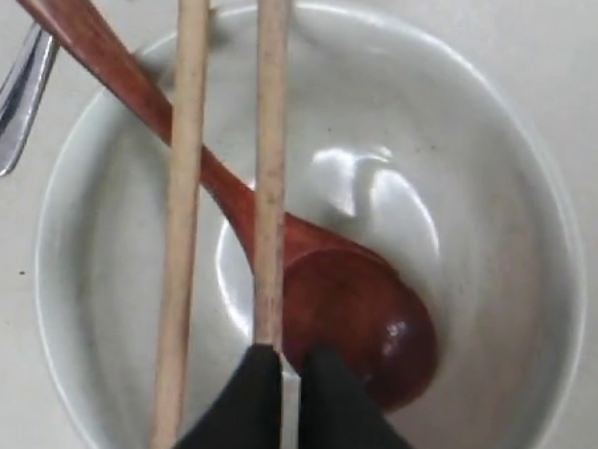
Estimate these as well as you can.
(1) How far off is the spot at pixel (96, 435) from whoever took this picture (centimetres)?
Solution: 16.4 cm
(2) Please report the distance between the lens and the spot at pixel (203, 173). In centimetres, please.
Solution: 16.0 cm
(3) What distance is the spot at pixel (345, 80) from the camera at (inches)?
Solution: 6.4 in
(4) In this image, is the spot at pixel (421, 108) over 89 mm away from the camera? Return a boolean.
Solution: true
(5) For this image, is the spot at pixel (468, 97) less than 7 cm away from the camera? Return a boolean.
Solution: false
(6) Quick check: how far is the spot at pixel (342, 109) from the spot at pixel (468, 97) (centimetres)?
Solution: 4.8 cm
